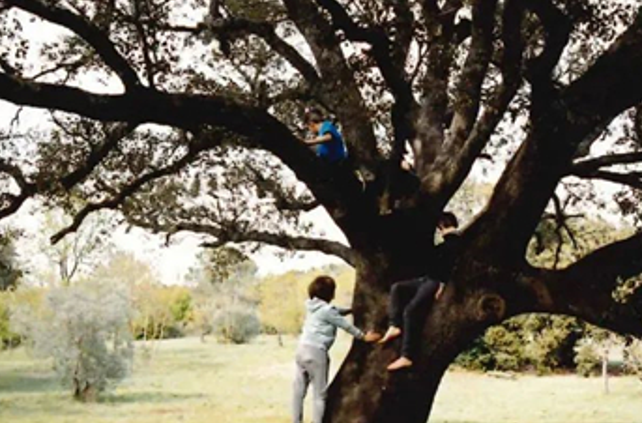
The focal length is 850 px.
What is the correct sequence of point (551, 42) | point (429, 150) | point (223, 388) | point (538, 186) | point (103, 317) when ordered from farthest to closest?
point (223, 388), point (103, 317), point (429, 150), point (538, 186), point (551, 42)

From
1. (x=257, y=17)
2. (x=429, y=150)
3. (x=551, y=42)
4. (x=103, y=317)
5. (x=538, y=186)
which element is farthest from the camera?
(x=103, y=317)

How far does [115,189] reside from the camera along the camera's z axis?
1210 centimetres

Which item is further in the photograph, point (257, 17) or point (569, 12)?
point (257, 17)

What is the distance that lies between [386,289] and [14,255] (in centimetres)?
2056

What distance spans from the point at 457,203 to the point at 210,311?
27.1 meters

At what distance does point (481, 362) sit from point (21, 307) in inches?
639

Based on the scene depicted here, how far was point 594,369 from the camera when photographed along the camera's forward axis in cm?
3077

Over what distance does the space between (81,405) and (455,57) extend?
17.6m

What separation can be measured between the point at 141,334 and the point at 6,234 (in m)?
41.5

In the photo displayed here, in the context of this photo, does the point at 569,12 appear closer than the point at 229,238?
Yes

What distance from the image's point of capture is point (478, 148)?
8.73 metres

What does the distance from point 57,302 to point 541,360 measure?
17342 millimetres

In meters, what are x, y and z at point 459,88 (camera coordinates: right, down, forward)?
(1.45, -1.28, 8.78)

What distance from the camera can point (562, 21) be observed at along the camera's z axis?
6761 millimetres

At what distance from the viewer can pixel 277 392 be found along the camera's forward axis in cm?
2917

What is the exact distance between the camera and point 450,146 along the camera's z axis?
9169 mm

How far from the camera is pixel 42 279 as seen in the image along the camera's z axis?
3680 cm

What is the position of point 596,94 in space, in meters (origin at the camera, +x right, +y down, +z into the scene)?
(2.57, -1.09, 7.78)

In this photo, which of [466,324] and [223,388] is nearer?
[466,324]

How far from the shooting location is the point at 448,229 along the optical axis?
28.1 feet

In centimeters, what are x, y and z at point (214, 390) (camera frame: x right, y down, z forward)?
(-354, 597, 2924)

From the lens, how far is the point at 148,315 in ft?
161
